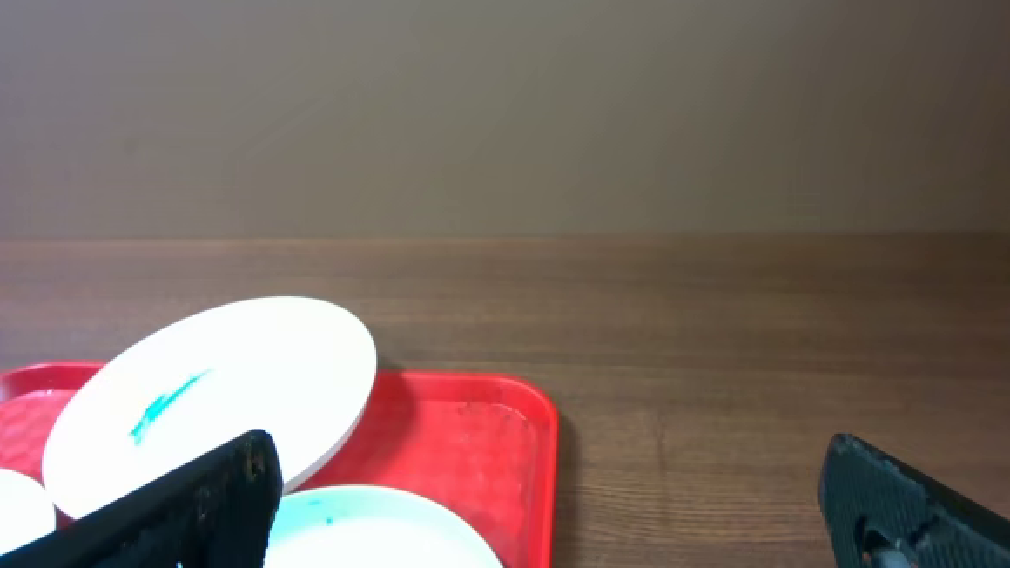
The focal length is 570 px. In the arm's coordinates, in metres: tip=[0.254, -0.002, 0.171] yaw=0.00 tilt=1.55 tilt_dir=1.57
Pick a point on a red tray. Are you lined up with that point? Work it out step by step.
Red tray: pixel (504, 420)
Where the gripper would land if lowered straight down: below the image
Offset right in the image: about -0.034 m
Offset up in the image: about 0.213 m
Image right, in the arm's axes = (cos(yaw), sin(yaw)) = (cos(0.00), sin(0.00)) = (1.000, 0.000)
Image up, in the arm's axes = (-sin(yaw), cos(yaw)) = (0.000, 1.000)
Move = offset right * image right + offset up * image up = -0.034 * (1.000, 0.000) + 0.213 * (0.000, 1.000) = (-0.034, 0.213) m
Goal = tip + move = (0.254, -0.002) + (-0.034, 0.213) = (0.220, 0.211) m
Length of the move = sqrt((-0.034)^2 + 0.213^2) = 0.216 m
Lined up (within 0.02 m)? 0.216 >= 0.02, so no
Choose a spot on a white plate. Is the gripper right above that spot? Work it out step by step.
White plate: pixel (218, 384)
Where the gripper would land if lowered straight down: below the image
Offset right in the image: about -0.230 m
Offset up in the image: about 0.234 m
Image right, in the arm's axes = (cos(yaw), sin(yaw)) = (cos(0.00), sin(0.00)) = (1.000, 0.000)
Image up, in the arm's axes = (-sin(yaw), cos(yaw)) = (0.000, 1.000)
Move = offset right * image right + offset up * image up = -0.230 * (1.000, 0.000) + 0.234 * (0.000, 1.000) = (-0.230, 0.234) m
Goal = tip + move = (0.254, -0.002) + (-0.230, 0.234) = (0.024, 0.232) m
Length of the move = sqrt((-0.230)^2 + 0.234^2) = 0.328 m
Lined up (within 0.02 m)? 0.328 >= 0.02, so no
